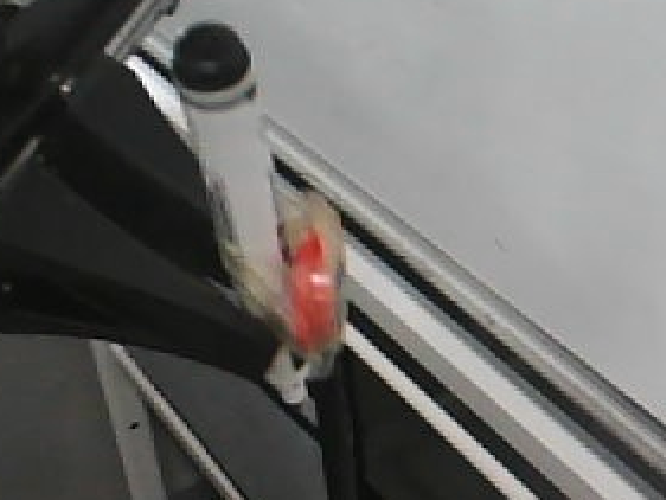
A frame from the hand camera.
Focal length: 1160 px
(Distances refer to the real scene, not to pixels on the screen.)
- line length the spot at pixel (321,152) to the spot at pixel (181,84): 40cm.
- depth to the spot at pixel (321,152): 60cm.
- the spot at pixel (610,347) depth value: 43cm.
- estimated depth of the spot at pixel (389,93): 51cm.
- the spot at pixel (181,84) camera distance: 20cm.
- the spot at pixel (479,67) depth: 44cm.
- the spot at pixel (446,195) depth from viewpoint: 50cm.
